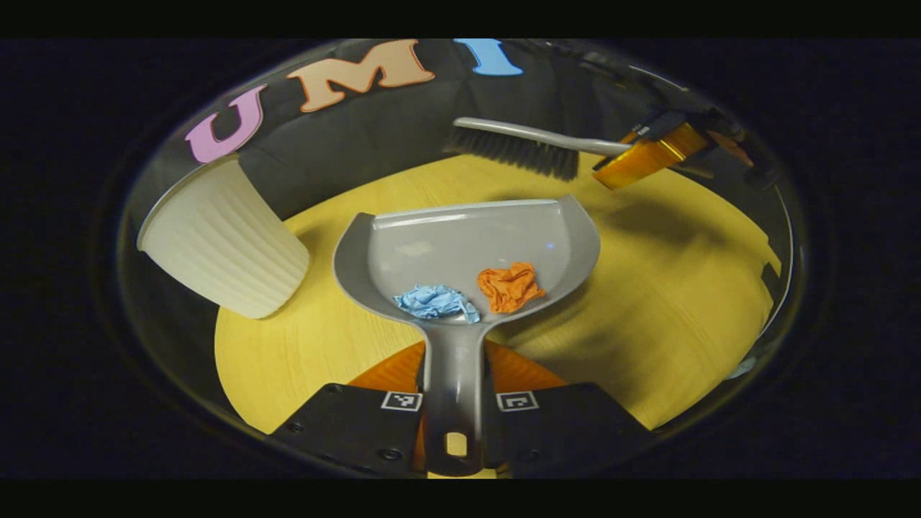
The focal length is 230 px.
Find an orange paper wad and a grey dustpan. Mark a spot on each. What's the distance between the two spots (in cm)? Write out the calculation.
Orange paper wad: pixel (510, 286), depth ≈ 16.5 cm
Grey dustpan: pixel (468, 244), depth ≈ 19.6 cm
Difference in the image plane ≈ 4.8 cm
Depth difference = 19.6 - 16.5 = 3.1 cm
Distance = √(difference in the image plane² + depth difference²) = √(4.8² + 3.1²) = 5.7 cm
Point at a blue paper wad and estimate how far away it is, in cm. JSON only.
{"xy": [436, 303], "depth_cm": 16.7}
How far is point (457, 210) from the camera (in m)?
0.207
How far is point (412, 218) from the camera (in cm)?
21.3
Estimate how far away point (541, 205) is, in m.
0.203
